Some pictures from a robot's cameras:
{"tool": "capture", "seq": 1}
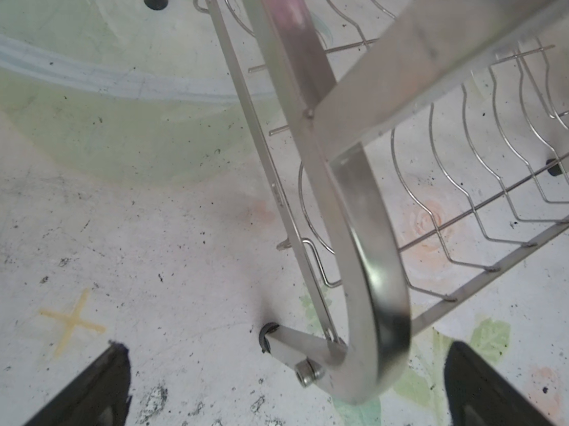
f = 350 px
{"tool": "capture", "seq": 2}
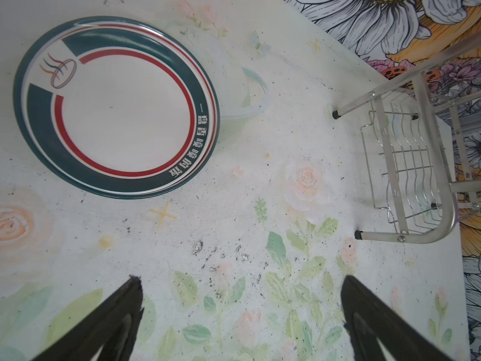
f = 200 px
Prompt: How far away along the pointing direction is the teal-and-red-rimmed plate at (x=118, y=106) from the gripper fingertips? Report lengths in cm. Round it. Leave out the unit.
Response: 19

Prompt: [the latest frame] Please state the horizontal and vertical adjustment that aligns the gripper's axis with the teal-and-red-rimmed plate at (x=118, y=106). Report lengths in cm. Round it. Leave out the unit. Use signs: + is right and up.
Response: (-15, 5)

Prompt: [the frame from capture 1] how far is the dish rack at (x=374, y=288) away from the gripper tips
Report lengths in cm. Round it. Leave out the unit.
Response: 3

